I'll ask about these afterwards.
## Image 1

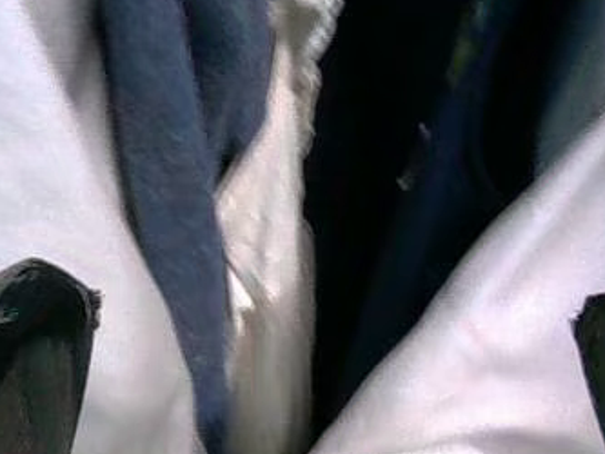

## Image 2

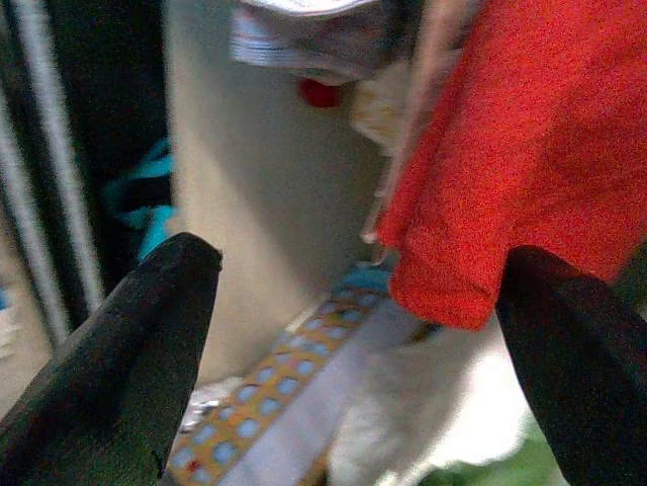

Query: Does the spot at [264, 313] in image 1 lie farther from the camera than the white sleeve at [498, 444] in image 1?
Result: Yes.
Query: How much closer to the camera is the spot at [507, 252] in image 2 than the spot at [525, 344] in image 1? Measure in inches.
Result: 5.3 in.
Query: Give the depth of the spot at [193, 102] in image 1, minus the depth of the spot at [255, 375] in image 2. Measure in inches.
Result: -15.2 in.
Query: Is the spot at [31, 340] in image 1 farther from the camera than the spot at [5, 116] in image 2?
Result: No.
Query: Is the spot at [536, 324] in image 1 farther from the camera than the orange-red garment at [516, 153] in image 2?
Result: Yes.
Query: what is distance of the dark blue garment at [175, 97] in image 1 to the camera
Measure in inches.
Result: 8.1 in.
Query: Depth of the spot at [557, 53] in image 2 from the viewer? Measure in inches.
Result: 3.0 in.
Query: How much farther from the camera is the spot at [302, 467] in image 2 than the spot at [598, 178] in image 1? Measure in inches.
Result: 9.3 in.
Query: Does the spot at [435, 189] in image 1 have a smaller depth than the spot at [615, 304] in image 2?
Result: No.
